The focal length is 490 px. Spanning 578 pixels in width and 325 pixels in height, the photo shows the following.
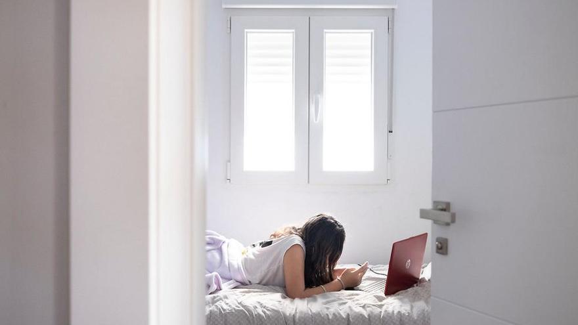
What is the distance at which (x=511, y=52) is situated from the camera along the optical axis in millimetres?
1036

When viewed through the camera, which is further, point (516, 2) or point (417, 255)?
point (417, 255)

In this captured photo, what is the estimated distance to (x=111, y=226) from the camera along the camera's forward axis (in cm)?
52

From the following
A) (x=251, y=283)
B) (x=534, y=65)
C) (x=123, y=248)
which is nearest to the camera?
(x=123, y=248)

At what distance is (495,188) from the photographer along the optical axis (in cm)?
107

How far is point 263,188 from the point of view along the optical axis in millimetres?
3074

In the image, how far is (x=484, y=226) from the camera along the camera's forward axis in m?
1.10

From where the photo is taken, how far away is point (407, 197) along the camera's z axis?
10.1 feet

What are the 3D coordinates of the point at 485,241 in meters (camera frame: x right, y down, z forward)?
(0.44, 0.18, 1.10)

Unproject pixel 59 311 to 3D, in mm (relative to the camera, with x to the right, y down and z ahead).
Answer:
(-261, 170, 561)

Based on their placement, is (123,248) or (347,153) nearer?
(123,248)

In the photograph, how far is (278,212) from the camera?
307cm

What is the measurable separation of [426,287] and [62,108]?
6.59 feet

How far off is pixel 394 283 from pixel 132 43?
1912mm

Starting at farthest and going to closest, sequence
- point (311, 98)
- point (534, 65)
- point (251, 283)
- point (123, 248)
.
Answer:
point (311, 98) → point (251, 283) → point (534, 65) → point (123, 248)

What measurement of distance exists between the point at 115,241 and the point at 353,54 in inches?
106

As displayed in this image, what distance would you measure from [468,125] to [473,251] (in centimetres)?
29

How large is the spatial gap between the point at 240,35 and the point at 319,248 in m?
1.42

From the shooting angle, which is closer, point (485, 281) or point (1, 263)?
point (1, 263)

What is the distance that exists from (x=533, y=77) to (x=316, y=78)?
6.87 ft

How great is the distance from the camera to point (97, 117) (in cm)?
52

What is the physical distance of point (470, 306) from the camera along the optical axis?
1.14 meters

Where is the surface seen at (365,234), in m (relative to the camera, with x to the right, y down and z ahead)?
(0.48, 0.45, 3.08)
